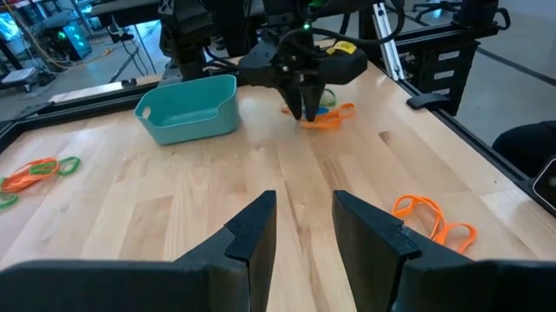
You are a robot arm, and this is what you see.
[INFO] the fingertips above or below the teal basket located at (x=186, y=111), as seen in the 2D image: below
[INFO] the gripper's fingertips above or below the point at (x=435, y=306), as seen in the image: above
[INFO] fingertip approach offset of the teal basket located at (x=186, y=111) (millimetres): 396
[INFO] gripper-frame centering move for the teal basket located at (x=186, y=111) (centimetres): left 17.7; down 3.5
